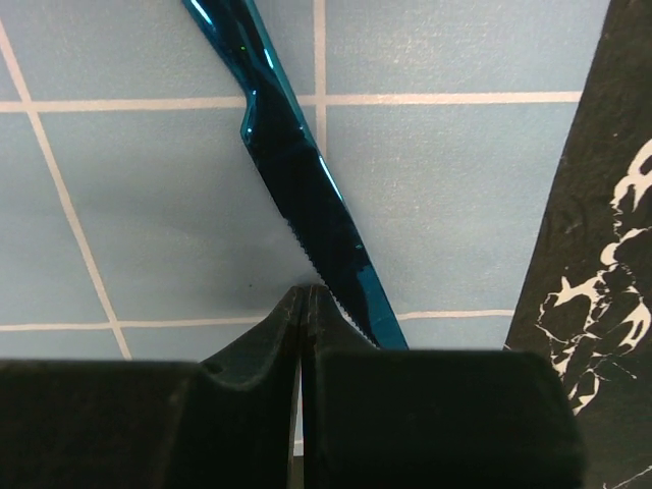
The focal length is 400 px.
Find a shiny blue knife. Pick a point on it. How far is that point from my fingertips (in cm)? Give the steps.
Where the fingertips would meet: pixel (304, 293), depth ~ 14.9 cm
Shiny blue knife: pixel (279, 142), depth ~ 11.6 cm
Forward = object depth - fingertip depth = 11.6 - 14.9 = -3.3 cm
Right of the fingertips ~ -0.6 cm
Down from the fingertips ~ -4.8 cm
Straight-line distance = sqrt(forward**2 + right**2 + down**2) = sqrt((-3.3)**2 + (-0.6)**2 + (-4.8)**2) = 5.9 cm
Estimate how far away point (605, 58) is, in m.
0.110
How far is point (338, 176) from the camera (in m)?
0.126
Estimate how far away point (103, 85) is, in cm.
10.8
